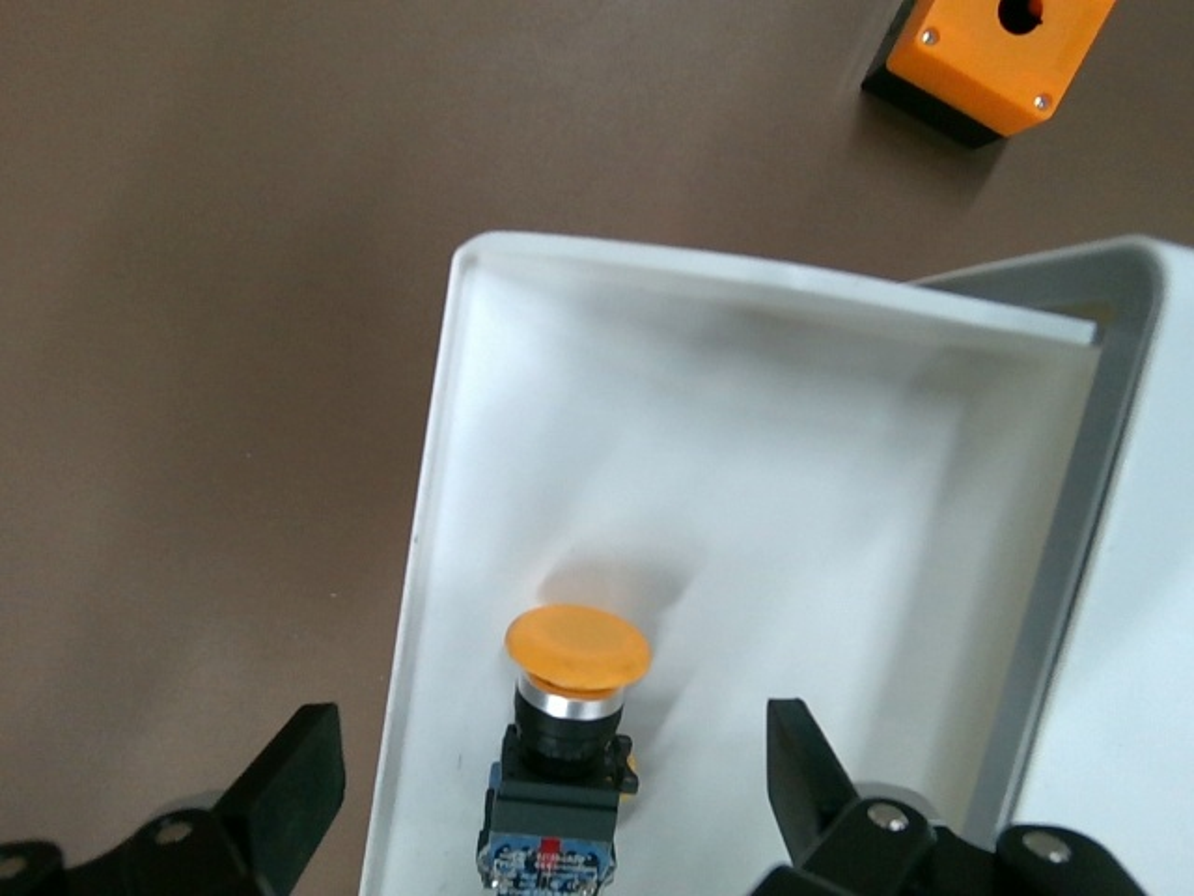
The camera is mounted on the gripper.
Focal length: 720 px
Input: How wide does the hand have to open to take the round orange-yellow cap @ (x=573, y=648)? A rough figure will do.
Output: My estimate is 4cm.
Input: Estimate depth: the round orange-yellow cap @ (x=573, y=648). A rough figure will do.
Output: Its depth is about 18cm.
